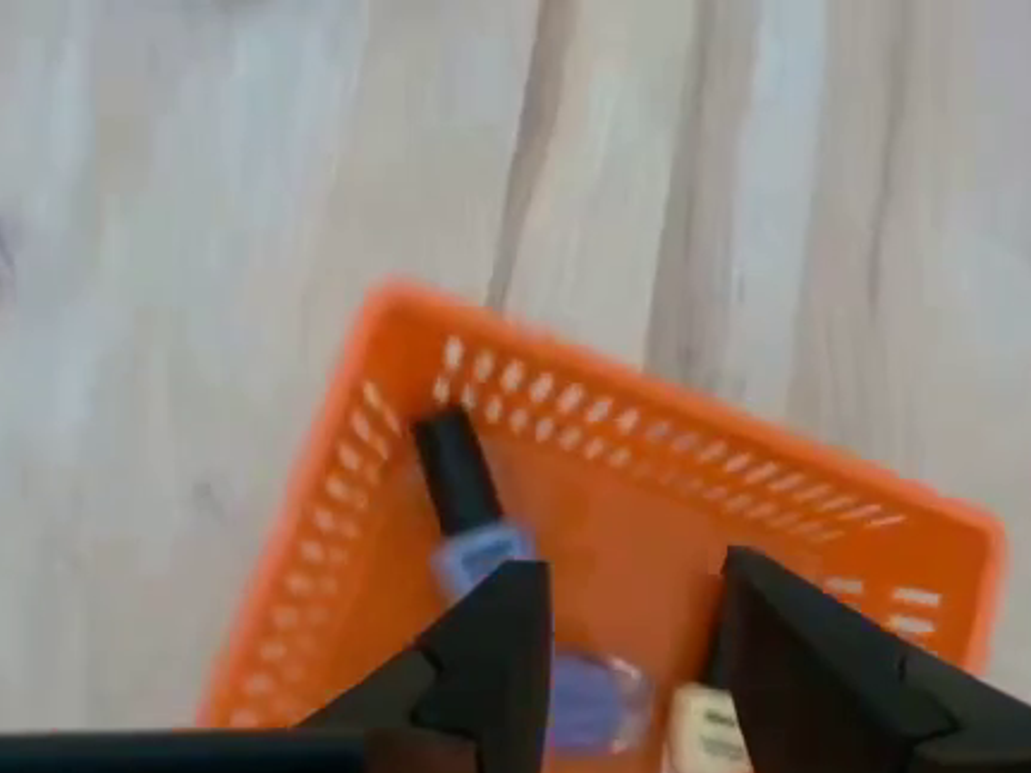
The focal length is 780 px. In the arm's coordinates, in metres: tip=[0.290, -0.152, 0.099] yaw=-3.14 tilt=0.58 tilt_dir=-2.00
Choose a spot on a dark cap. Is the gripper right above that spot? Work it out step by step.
Dark cap: at (472, 520)
Spot straight below the gripper: (500, 575)
Offset right in the image ≈ -0.011 m
Offset up in the image ≈ 0.013 m
Image right, in the arm's axes = (cos(yaw), sin(yaw)) = (cos(-3.14), sin(-3.14)) = (-1.000, -0.002)
Image up, in the arm's axes = (-sin(yaw), cos(yaw)) = (0.002, -1.000)
Move = offset right × image right + offset up × image up = -0.011 × (-1.000, -0.002) + 0.013 × (0.002, -1.000) = (0.011, -0.013) m
Goal = tip + move = (0.290, -0.152) + (0.011, -0.013) = (0.301, -0.165) m
Distance to move = √(0.011² + (-0.013)²) = 0.017 m
Lined up (within 0.02 m)? 0.017 < 0.02, so yes
